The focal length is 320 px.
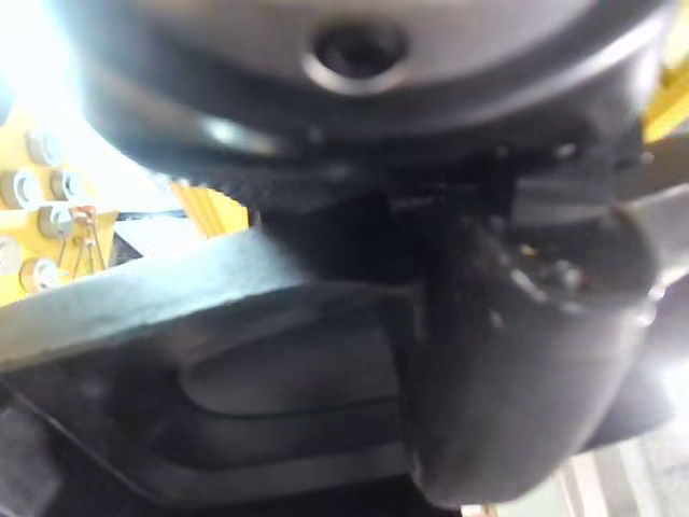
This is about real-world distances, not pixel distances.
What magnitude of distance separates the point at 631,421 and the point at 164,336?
171 mm

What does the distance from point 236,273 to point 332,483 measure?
103 mm

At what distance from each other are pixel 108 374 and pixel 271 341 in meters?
0.06

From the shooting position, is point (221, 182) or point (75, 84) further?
point (221, 182)

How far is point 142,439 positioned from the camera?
12.5 cm

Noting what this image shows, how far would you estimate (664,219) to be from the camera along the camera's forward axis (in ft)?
0.16

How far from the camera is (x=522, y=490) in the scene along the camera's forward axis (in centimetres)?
6.4

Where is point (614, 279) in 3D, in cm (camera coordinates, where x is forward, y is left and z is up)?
(4.0, -3.2, 0.0)

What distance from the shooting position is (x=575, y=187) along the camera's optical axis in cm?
4.5

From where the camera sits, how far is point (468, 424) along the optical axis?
0.07 meters

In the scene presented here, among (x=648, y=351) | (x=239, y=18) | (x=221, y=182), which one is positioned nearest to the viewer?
(x=239, y=18)

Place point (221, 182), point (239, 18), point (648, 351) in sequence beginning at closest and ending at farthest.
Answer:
point (239, 18), point (221, 182), point (648, 351)

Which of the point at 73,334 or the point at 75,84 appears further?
the point at 73,334

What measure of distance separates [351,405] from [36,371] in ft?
0.32

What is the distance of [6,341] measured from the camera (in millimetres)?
72

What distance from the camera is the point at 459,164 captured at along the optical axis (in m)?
0.05

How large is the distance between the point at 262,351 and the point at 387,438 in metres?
0.06

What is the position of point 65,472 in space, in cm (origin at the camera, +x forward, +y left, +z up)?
(10.0, 9.4, -6.2)

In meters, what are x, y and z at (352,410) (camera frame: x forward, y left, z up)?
(0.120, 0.003, -0.050)

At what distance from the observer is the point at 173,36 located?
0.117ft

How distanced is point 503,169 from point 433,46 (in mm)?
21

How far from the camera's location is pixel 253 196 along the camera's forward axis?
6.6cm

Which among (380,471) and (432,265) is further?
(380,471)
